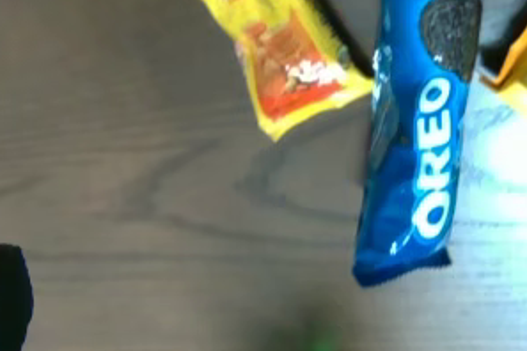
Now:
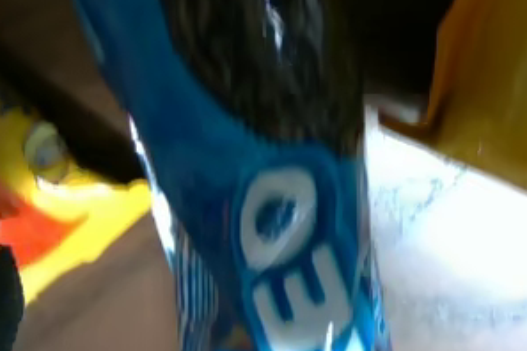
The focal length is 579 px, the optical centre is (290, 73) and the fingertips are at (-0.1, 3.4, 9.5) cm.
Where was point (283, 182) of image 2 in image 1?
[440, 83]
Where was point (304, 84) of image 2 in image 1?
[455, 53]
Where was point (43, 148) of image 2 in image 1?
[343, 54]
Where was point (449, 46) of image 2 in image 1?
[514, 57]
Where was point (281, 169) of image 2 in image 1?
[440, 78]
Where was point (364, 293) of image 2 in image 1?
[456, 135]
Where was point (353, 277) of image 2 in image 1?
[454, 127]
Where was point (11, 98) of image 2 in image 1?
[335, 32]
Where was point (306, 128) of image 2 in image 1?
[452, 67]
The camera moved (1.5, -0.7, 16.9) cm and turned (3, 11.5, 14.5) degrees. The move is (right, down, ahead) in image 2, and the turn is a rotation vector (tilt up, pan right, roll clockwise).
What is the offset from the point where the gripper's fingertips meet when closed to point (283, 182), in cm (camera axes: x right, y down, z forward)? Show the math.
In image 1: (440, 83)
Lens distortion: small
Corrected for the turn = (440, 83) rotated by (-3, -11.5, -14.5) degrees = (323, 90)
Parallax in y = 90 - 182 = -92 px
Pixels from centre = 90 - 73 = 17 px
Depth = (focal length × move down - pixels from centre × move ahead) / parallax = (579 × (-0.7) - 17 × 16.9) / (-92) = (-405.3 - 287.3) / (-92) = -692.6 / (-92) = 7.5 cm
Right of the camera = (x - centre x) × depth / focal length = (283 - 290) × 7.5 / 579 = -0.1 cm
Down from the camera = (y - centre y) × depth / focal length = (182 - 73) × 7.5 / 579 = 1.4 cm
From the fingertips = (right, down, depth) - fingertips = (-0.1, 1.4, 7.5) - (-0.1, 3.4, 9.5) = (0.0, -2.0, -2.0) cm
Would closing now pinch that exact spot? no
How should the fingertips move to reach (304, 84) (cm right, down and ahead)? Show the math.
In image 1: (455, 53)
Lens distortion: small
Corrected for the turn = (455, 53) rotated by (-3, -11.5, -14.5) degrees = (330, 58)
Parallax in x = 330 - 304 = 26 px
Pixels from centre = 330 - 290 = 40 px
Depth = (focal length × move right - pixels from centre × move ahead) / parallax = (579 × 1.5 - 40 × 16.9) / 26 = (868.5 - 676) / 26 = 192.5 / 26 = 7.4 cm
Right of the camera = (x - centre x) × depth / focal length = (304 - 290) × 7.4 / 579 = 0.2 cm
Down from the camera = (y - centre y) × depth / focal length = (84 - 73) × 7.4 / 579 = 0.1 cm
From the fingertips = (right, down, depth) - fingertips = (0.2, 0.1, 7.4) - (-0.1, 3.4, 9.5) = (0.3, -3.3, -2.1) cm
Would closing now pinch that exact spot? no
